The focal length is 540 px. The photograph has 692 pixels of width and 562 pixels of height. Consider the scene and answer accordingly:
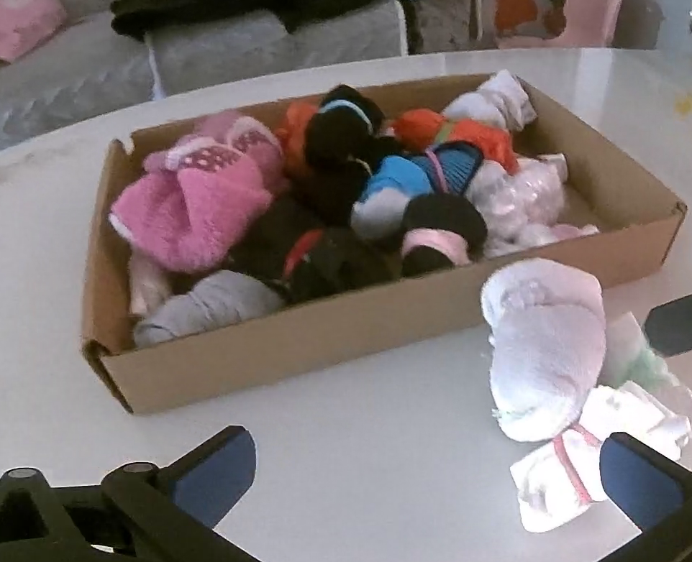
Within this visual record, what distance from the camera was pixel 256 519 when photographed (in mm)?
204

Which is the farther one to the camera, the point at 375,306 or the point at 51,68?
the point at 51,68

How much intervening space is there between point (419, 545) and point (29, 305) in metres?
0.288

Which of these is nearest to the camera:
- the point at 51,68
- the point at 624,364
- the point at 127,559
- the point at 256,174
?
the point at 127,559

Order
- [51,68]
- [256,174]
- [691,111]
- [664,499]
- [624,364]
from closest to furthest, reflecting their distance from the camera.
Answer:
[664,499], [624,364], [256,174], [691,111], [51,68]

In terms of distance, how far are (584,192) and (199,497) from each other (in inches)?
13.31

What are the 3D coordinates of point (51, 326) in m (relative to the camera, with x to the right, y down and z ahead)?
(-0.186, 0.025, 0.302)

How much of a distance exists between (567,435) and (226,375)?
0.151 meters

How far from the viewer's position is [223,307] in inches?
9.72

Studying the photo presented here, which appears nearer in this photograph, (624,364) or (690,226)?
(624,364)

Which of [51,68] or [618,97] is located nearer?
[618,97]

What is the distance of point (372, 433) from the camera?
0.232m

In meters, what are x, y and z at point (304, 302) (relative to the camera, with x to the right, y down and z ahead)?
(-0.019, 0.010, 0.251)

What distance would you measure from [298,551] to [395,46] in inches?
47.50

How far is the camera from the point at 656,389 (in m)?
0.202

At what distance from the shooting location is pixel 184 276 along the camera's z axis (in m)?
0.283

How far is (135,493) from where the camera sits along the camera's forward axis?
0.287 feet

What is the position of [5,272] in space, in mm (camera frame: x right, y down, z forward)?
(-260, -11, 349)

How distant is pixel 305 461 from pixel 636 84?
57.9 centimetres

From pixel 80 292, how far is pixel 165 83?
2.997 ft

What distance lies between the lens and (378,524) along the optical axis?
19.9 cm

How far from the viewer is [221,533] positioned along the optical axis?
20.0 cm

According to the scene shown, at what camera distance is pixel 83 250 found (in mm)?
357
